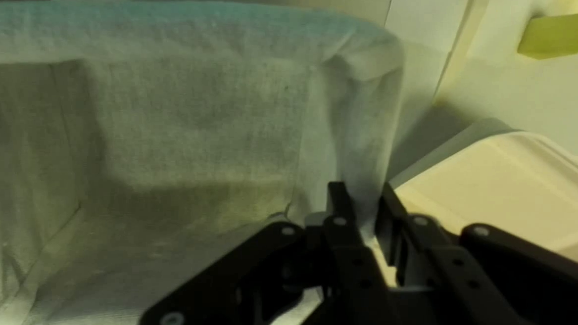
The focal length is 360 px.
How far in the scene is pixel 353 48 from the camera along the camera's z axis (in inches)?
5.02

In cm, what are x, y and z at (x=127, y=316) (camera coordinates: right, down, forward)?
(-7.8, 7.4, 17.5)

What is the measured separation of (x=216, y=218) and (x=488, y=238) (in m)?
0.179

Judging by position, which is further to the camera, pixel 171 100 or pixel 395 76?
pixel 171 100

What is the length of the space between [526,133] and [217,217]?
20.0cm

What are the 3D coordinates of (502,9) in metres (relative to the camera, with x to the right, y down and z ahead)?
(0.171, -0.123, 0.293)

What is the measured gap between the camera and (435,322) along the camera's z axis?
0.084 meters

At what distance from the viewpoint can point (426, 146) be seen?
32.2 cm

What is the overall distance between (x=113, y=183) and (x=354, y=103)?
6.88 inches

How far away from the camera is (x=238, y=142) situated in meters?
0.234

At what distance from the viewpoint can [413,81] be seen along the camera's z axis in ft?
0.983

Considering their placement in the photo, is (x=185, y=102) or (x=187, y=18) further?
(x=185, y=102)

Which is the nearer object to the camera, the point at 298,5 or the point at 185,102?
the point at 185,102

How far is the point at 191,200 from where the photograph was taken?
0.249 meters

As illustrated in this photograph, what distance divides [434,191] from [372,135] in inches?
8.07

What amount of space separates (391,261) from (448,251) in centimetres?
4.5

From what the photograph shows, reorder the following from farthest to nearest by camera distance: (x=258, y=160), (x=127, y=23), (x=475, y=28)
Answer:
(x=475, y=28) > (x=258, y=160) > (x=127, y=23)

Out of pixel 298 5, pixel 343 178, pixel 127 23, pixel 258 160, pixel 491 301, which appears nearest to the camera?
pixel 491 301

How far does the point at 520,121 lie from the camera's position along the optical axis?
0.332m

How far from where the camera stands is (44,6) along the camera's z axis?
11.5 centimetres

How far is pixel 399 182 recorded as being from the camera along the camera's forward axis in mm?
284

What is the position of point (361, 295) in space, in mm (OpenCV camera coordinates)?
(17, 31, 83)

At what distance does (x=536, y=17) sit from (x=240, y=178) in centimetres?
27.8
